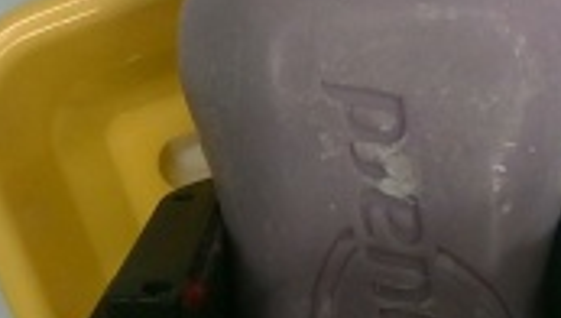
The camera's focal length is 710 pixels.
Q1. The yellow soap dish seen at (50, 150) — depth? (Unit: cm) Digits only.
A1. 12.8

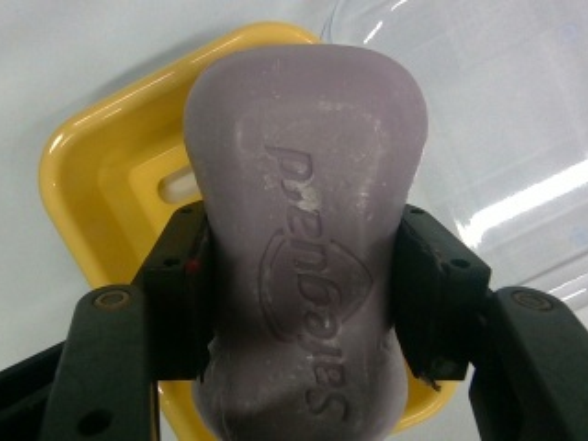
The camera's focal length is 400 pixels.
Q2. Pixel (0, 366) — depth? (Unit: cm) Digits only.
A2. 15.6

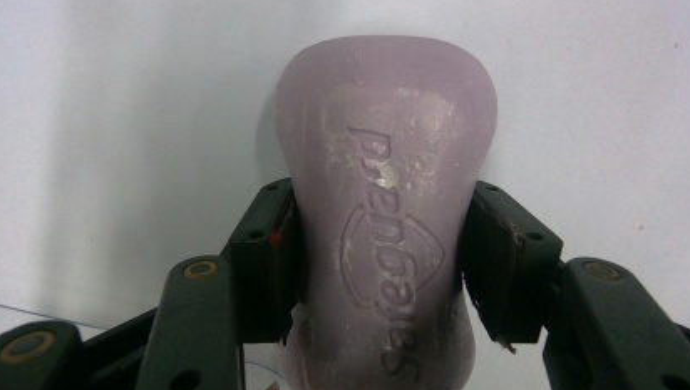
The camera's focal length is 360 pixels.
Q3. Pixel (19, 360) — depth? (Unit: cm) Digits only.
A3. 5.1

